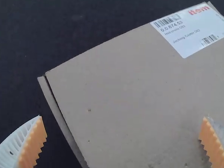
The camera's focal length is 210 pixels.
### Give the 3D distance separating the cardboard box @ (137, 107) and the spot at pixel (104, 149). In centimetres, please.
3.7 centimetres.

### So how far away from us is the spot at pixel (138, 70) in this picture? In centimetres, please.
15.2 centimetres.

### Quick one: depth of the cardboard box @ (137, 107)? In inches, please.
5.6 inches.

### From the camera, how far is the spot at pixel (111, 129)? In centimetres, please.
13.6 centimetres.

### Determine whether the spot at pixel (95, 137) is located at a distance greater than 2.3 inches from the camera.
Yes.

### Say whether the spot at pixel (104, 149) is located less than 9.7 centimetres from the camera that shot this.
No.

